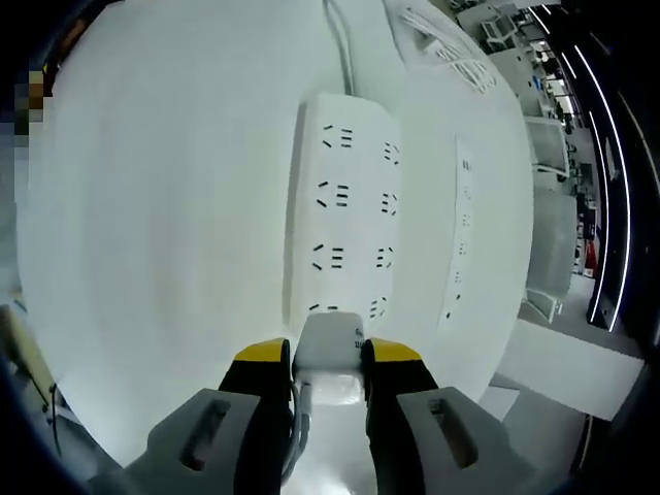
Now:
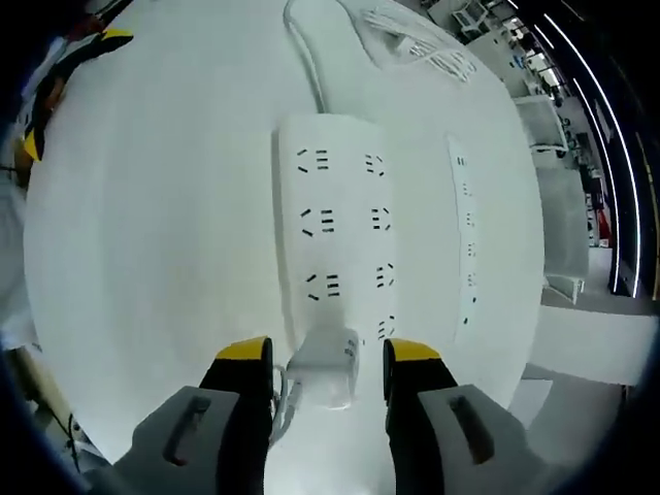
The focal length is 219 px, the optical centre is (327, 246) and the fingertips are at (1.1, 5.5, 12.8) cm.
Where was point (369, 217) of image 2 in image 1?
[379, 200]
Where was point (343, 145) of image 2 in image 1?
[367, 129]
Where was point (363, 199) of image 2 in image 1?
[376, 182]
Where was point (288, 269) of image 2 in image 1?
[296, 233]
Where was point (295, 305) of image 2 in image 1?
[298, 270]
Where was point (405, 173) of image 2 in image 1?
[417, 166]
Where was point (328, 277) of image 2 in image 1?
[334, 250]
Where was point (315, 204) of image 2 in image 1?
[333, 178]
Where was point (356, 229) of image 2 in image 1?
[365, 209]
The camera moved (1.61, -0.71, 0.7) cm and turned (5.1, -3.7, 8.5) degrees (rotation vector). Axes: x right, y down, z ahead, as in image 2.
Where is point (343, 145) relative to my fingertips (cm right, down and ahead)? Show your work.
Same point in image 1: (367, 129)
Lens distortion: large, but it mostly cancels out here
Corrected for the turn = (367, 129) rotated by (-5.1, 3.7, -8.5) degrees = (364, 146)
Shift in x = 364 - 343 = 21 px
Pixels from centre = 364 - 327 = 37 px
Depth = (focal length * move right - pixels from centre * move ahead) / shift = (219 * 1.61 - 37 * 0.7) / 21 = (352.59 - 25.9) / 21 = 326.69 / 21 = 15.6 cm
Right of the camera: about 1.2 cm
Down from the camera: about -7.8 cm
From the fingertips = (right, down, depth) - fingertips = (1.2, -7.8, 15.6) - (1.1, 5.5, 12.8) = (0.1, -13.3, 2.8) cm
Is that point where the fingertips would close? no
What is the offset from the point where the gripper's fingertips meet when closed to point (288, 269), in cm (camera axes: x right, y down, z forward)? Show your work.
Same point in image 1: (296, 233)
Lens distortion: small
Corrected for the turn = (296, 233) rotated by (-5.1, 3.7, -8.5) degrees = (310, 256)
Shift in x = 310 - 288 = 22 px
Pixels from centre = 310 - 327 = -17 px
Depth = (focal length * move right - pixels from centre * move ahead) / shift = (219 * 1.61 - (-17) * 0.7) / 22 = (352.59 - (-11.9)) / 22 = 364.49 / 22 = 16.6 cm
Right of the camera = (x - centre x) * depth / focal length = (288 - 327) * 16.6 / 219 = -3.0 cm
Down from the camera = (y - centre y) * depth / focal length = (269 - 246) * 16.6 / 219 = 1.7 cm
From the fingertips = (right, down, depth) - fingertips = (-3.0, 1.7, 16.6) - (1.1, 5.5, 12.8) = (-4.1, -3.8, 3.8) cm
Is that point where the fingertips would close? no
